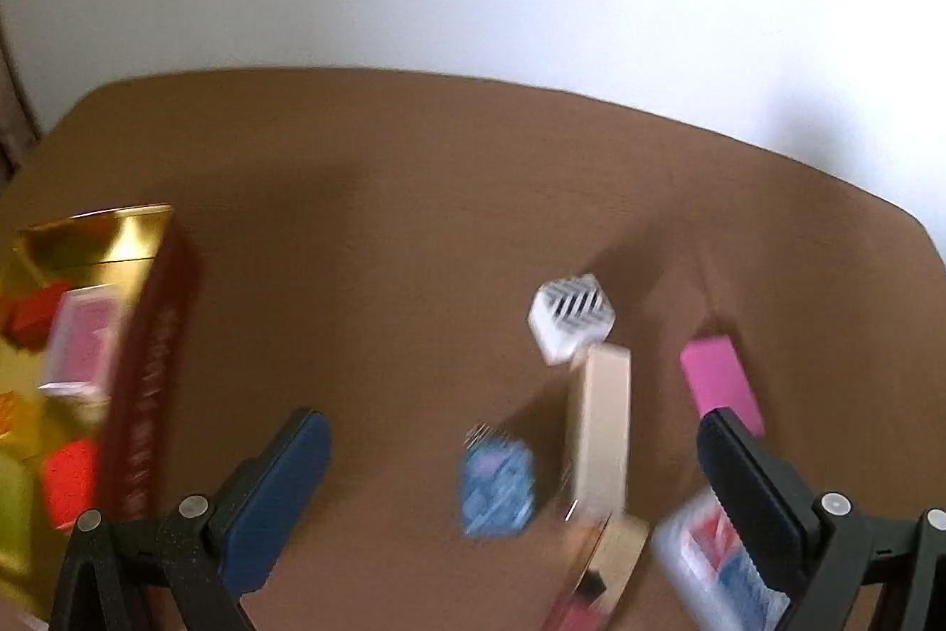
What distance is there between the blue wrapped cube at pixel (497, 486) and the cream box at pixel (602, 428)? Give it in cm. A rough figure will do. Just about 7 centimeters.
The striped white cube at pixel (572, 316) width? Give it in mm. 51 millimeters wide.
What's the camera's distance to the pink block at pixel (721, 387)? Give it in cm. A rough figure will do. Approximately 26 centimeters.
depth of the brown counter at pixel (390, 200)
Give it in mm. Somewhere near 314 millimeters.
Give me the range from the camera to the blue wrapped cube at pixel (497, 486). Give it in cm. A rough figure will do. 20 centimeters, roughly.
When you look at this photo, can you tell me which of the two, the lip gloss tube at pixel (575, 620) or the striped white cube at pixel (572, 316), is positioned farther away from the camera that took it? The striped white cube, I'd say.
